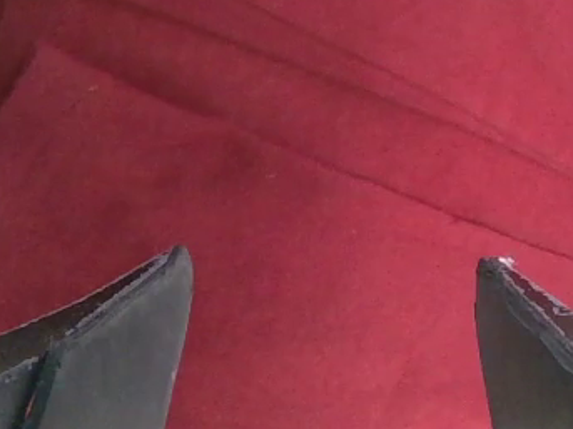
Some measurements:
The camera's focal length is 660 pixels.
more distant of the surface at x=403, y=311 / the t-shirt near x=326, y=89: surface at x=403, y=311
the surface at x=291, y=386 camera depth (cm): 25.4
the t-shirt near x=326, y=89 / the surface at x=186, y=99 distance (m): 0.048
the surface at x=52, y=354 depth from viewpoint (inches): 3.6
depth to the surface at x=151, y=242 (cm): 20.3
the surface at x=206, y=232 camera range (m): 0.211
